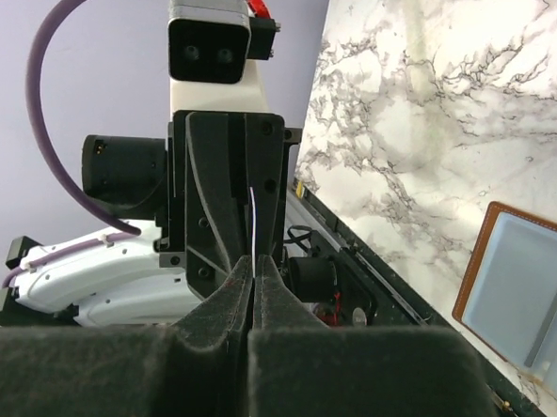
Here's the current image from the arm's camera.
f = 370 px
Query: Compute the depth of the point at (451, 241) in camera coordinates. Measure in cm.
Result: The camera is 32.4 centimeters from the point at (451, 241).
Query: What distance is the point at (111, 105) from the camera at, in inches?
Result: I'd estimate 24.3 inches.
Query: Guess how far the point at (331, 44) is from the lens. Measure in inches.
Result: About 22.7 inches.
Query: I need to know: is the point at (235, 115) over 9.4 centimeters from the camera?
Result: Yes
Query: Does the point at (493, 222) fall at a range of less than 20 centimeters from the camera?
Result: No
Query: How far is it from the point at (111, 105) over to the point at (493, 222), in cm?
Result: Estimated: 58.6 centimeters.
